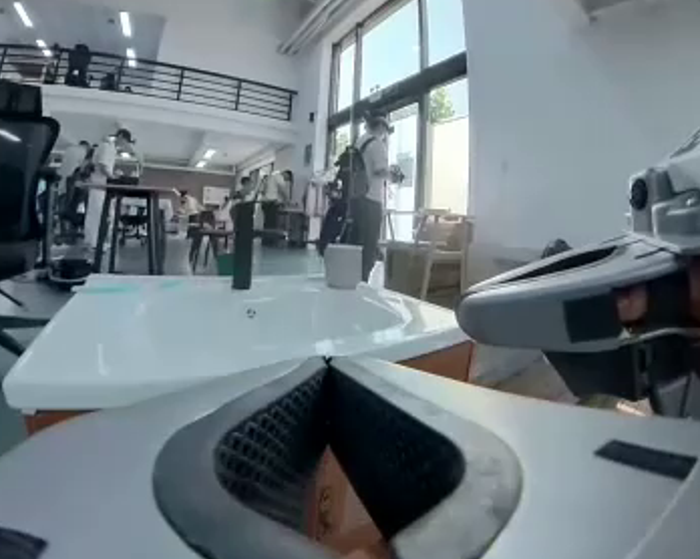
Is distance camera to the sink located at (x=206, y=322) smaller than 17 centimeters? no
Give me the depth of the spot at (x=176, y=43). ~462 centimeters
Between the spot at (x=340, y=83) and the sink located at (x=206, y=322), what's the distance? ~650 centimeters
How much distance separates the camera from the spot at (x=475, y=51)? ~271 centimeters
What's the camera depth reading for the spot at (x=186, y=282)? ~59 centimeters
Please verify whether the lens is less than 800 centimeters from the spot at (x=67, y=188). yes
